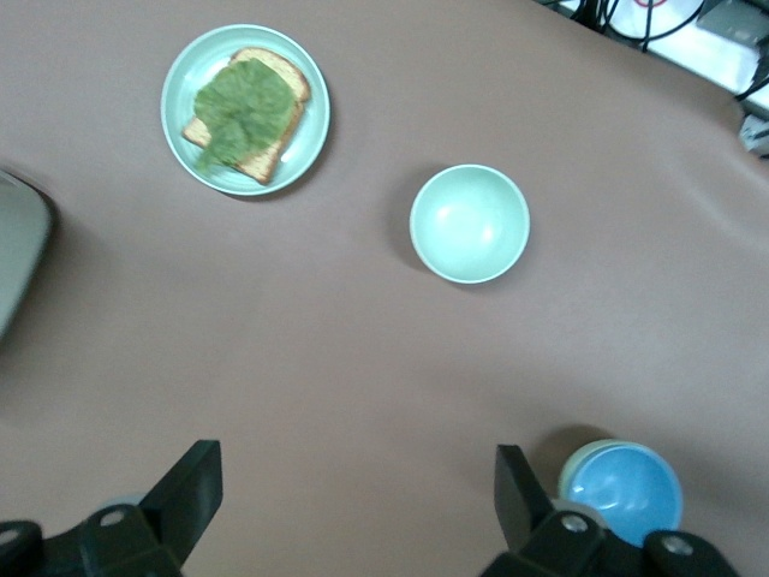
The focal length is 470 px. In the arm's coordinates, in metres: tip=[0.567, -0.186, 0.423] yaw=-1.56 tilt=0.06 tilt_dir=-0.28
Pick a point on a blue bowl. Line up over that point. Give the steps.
Blue bowl: pixel (469, 225)
Where the gripper would land: (375, 333)
Gap right in the image ≈ 0.117 m
Gap up in the image ≈ 0.133 m
Image right, in the arm's axes = (cos(yaw), sin(yaw)) = (cos(-1.56), sin(-1.56)) = (0.011, -1.000)
Image up, in the arm's axes = (-sin(yaw), cos(yaw)) = (1.000, 0.011)
Move = gap right · image right + gap up · image up = 0.117 · (0.011, -1.000) + 0.133 · (1.000, 0.011) = (0.134, -0.116) m
New position = tip + move = (0.567, -0.186) + (0.134, -0.116) = (0.701, -0.302) m
Length of the move = √(0.134² + (-0.116)²) = 0.177 m
Lined up before the move (within 0.02 m)? 0.177 ≥ 0.02, so no
